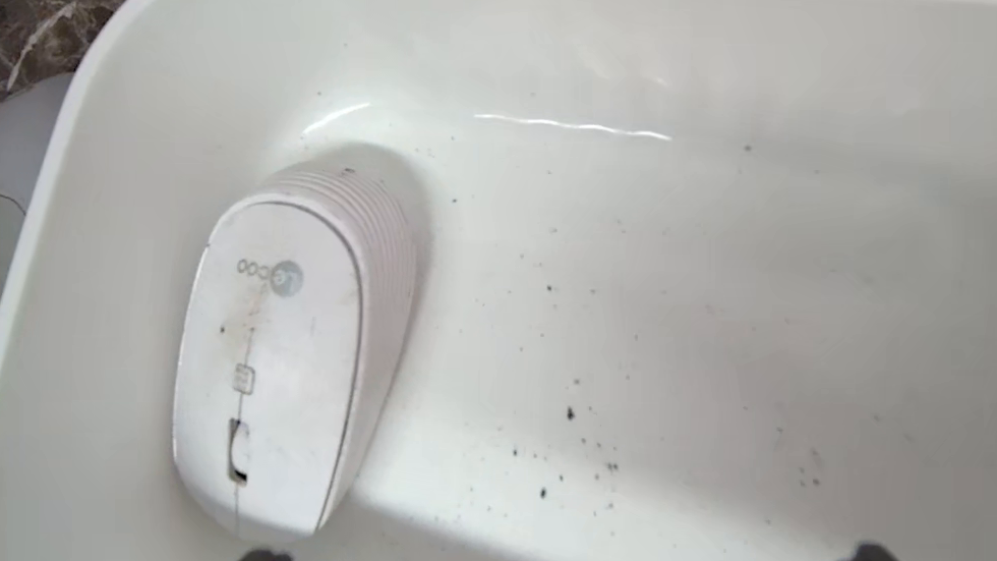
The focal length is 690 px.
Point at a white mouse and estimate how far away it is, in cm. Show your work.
Location: (306, 277)
Edge pixels: (185, 320), (390, 378)
Apparent size = sqrt((390 - 185)^2 + (378 - 320)^2) = 213 px
True size: about 5.9 cm
Distance from the camera = focal length * true size / apparent size = 690 * 5.9 / 213 = 19.1 cm
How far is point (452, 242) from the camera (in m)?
0.202
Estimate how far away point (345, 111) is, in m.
0.217
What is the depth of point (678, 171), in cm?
18.8
